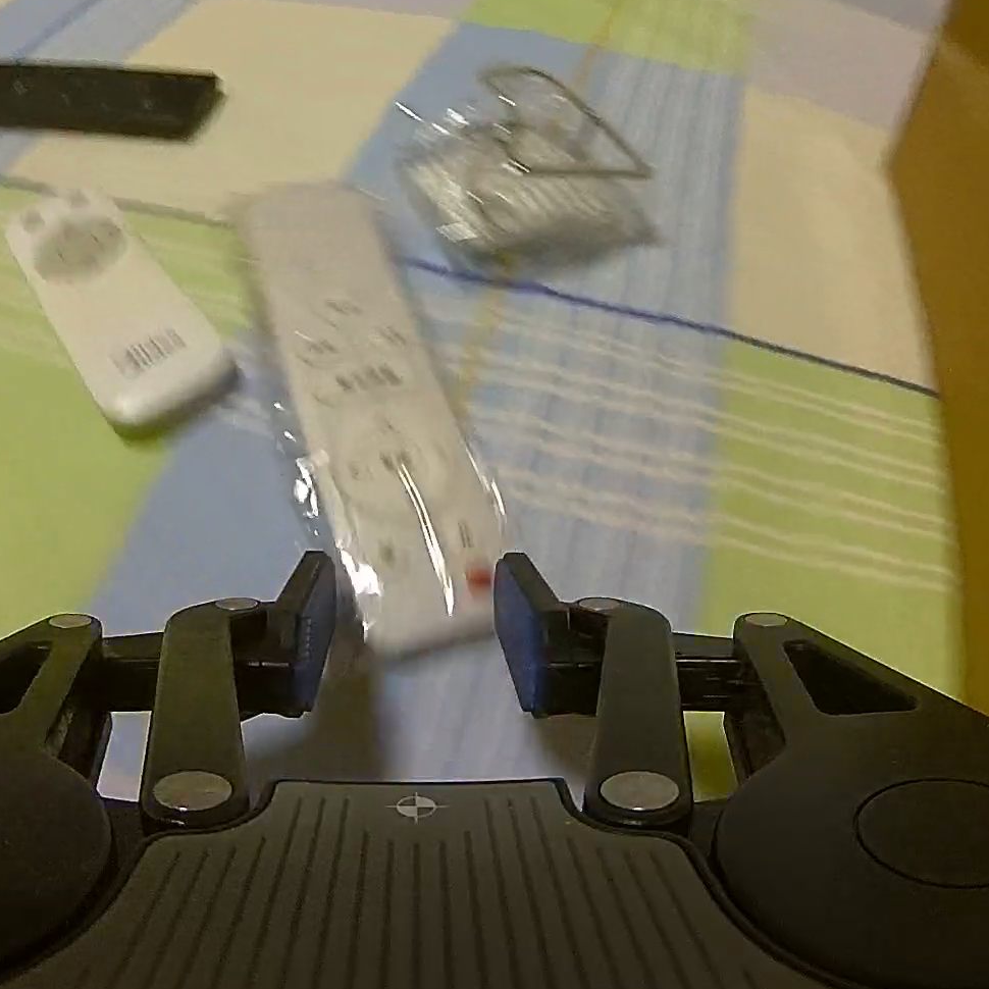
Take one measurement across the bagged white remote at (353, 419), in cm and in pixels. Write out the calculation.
True span ≈ 3.9 cm
Opposite edges: (302, 438), (444, 388)
Apparent span = √((444 − 302)² + (438 − 388)²) = 151 px
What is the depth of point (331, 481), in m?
0.182
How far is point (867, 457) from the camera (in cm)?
19.8
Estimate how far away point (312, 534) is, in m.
0.185
